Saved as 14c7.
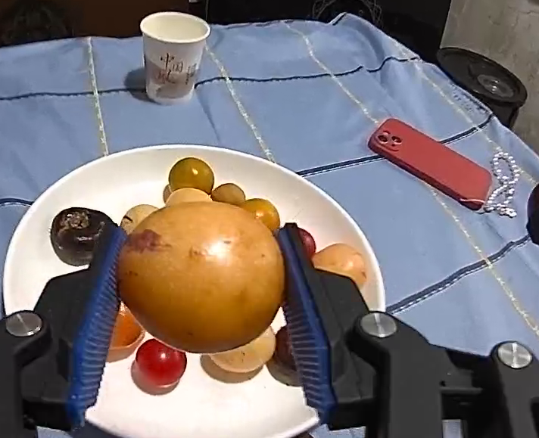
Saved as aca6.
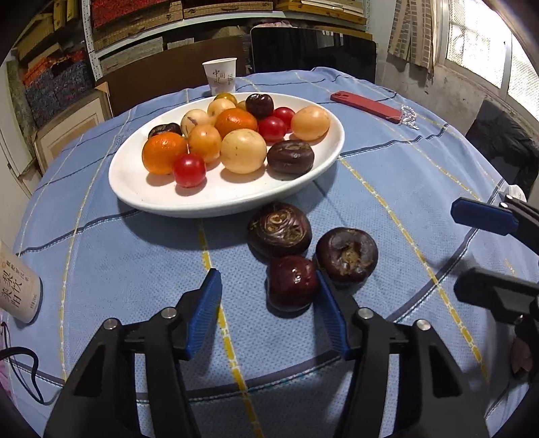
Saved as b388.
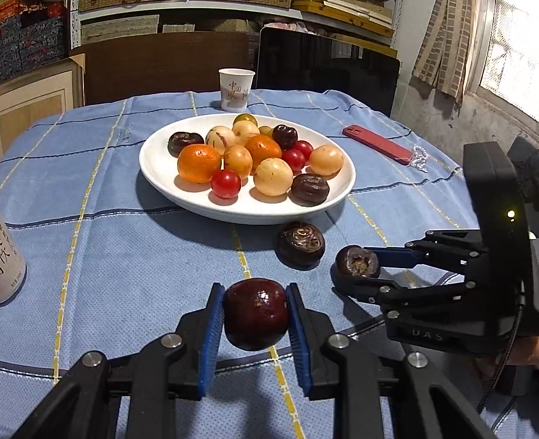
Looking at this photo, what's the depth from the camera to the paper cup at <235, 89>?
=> 473mm
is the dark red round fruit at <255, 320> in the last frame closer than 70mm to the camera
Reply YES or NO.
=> NO
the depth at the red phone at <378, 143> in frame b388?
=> 476mm
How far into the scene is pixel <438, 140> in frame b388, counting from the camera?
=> 1399mm
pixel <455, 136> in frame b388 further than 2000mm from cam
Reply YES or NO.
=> NO
